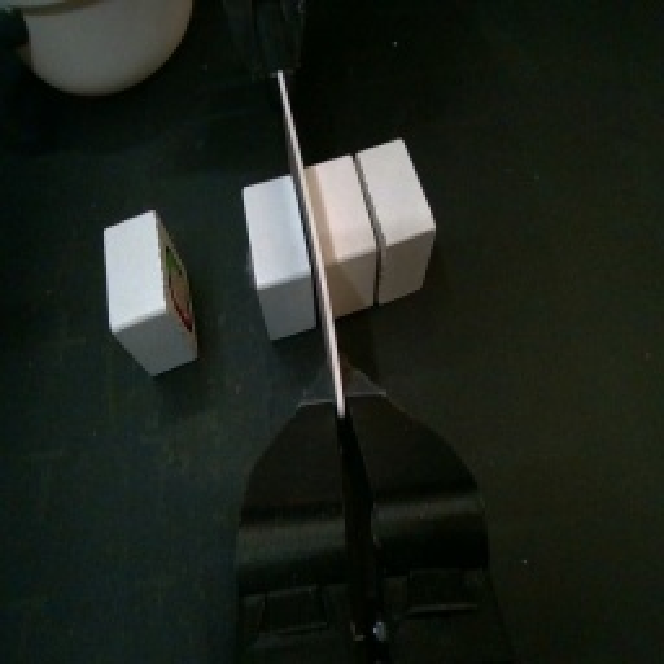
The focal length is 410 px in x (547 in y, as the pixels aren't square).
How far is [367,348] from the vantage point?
17.4 cm

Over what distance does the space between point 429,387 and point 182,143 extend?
6.24 inches

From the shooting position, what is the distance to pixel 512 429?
0.535ft

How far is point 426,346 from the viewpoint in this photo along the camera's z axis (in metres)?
0.174

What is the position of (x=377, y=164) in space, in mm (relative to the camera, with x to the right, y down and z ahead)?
(17, -49, 156)

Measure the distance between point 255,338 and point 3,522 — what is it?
112mm

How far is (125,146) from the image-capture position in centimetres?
21.6

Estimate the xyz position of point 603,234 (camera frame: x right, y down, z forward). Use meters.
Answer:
(0.126, -0.035, 0.188)

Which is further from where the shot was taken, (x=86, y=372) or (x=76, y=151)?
(x=76, y=151)

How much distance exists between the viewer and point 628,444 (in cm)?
16.0

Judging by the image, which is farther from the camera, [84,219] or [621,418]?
[84,219]

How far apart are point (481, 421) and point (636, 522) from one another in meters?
0.062

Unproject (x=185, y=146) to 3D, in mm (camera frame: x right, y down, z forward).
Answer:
(-78, -75, 214)

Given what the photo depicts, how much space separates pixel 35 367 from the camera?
177mm

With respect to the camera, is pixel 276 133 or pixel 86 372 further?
pixel 276 133

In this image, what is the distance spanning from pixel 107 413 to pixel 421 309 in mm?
138

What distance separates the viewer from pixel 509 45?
8.97 inches

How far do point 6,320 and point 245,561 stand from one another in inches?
6.97

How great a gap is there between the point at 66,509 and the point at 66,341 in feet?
0.184

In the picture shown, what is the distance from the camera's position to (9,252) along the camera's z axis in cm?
19.7

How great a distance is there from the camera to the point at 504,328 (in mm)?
176
